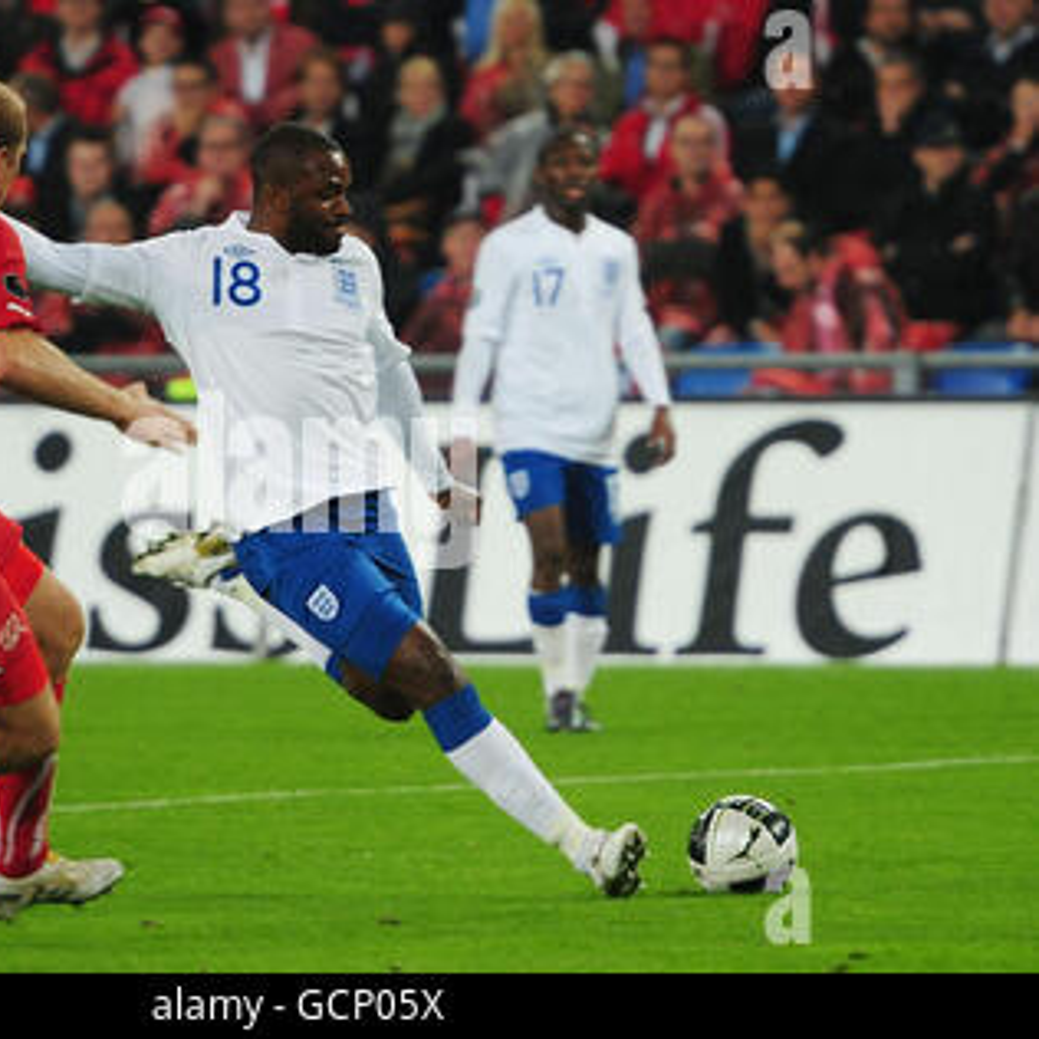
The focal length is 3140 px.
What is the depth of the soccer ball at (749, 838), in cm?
889.1
